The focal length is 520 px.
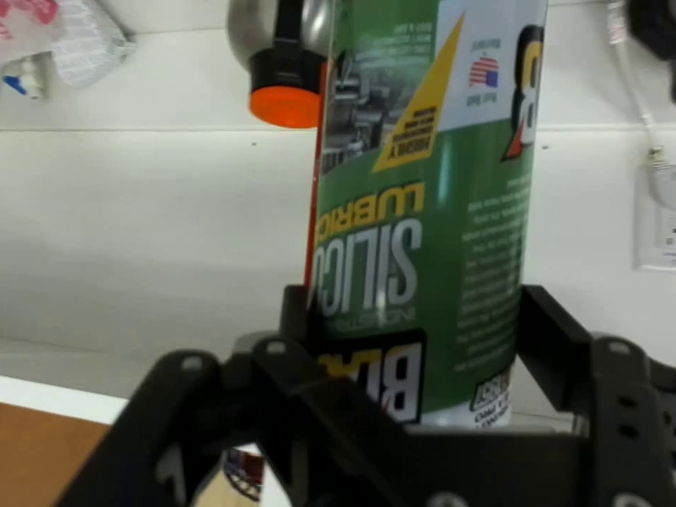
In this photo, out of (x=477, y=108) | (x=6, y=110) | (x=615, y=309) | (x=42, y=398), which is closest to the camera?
(x=477, y=108)

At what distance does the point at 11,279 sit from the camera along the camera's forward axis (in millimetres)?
726

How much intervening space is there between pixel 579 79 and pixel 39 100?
76.1 centimetres

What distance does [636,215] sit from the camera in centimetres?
57.1

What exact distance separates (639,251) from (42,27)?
0.759 m

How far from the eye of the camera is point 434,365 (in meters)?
0.131

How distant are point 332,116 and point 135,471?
96mm

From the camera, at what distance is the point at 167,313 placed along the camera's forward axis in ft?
2.167

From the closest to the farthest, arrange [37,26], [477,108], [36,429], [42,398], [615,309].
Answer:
[477,108]
[42,398]
[36,429]
[615,309]
[37,26]

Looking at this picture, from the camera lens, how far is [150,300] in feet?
2.200

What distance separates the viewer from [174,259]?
67.6 centimetres

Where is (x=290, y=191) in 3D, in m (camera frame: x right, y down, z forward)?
(-0.061, -0.079, 0.661)

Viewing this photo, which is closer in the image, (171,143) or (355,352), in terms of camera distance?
(355,352)

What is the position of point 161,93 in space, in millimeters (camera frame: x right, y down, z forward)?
(-253, -230, 732)

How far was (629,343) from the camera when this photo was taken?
126 mm

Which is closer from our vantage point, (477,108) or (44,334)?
(477,108)

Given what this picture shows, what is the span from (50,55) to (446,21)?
81.8cm

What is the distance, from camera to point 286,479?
108 millimetres

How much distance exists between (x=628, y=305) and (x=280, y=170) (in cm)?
42.7

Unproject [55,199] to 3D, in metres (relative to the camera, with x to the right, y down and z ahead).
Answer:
(-0.413, -0.079, 0.740)

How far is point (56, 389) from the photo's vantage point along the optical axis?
14.45 inches

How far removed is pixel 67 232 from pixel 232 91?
31.0 centimetres

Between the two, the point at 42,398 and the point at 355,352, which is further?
the point at 42,398
